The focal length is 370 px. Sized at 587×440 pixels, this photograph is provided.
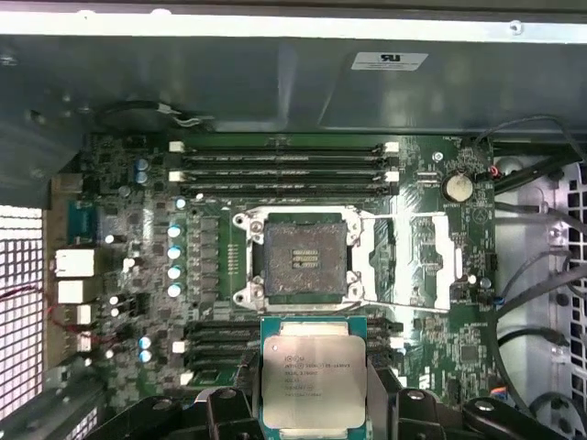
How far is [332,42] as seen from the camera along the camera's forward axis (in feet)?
0.458

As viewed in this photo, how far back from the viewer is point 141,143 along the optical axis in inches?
10.22

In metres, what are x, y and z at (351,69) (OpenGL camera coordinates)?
(0.027, 0.070, -0.165)

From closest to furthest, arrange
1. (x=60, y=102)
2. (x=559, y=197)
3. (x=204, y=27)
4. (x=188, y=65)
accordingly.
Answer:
(x=204, y=27)
(x=188, y=65)
(x=60, y=102)
(x=559, y=197)

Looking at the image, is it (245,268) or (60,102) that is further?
(245,268)

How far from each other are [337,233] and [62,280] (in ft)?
0.600

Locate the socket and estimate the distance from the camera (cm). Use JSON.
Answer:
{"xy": [304, 259], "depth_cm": 26.0}

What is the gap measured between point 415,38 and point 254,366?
5.14 inches

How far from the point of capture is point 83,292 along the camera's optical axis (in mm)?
229

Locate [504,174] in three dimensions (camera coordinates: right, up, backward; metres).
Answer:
(0.170, 0.039, -0.288)

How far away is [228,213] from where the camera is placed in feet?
0.858

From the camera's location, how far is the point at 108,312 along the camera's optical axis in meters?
0.254

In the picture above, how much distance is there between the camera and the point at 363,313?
0.264 m

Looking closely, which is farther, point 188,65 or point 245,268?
point 245,268

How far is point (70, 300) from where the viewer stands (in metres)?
0.228

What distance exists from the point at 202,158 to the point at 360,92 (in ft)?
0.401

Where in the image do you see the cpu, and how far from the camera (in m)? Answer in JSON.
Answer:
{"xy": [314, 371], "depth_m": 0.150}

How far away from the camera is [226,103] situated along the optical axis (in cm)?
21.0

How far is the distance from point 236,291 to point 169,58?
0.160 m
